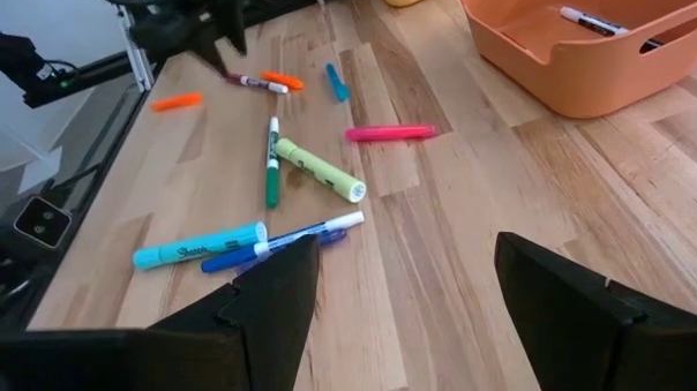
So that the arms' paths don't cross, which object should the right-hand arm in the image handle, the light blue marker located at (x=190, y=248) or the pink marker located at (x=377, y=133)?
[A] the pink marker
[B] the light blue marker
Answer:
A
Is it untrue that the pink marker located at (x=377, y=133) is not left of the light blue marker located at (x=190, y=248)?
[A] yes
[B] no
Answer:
B
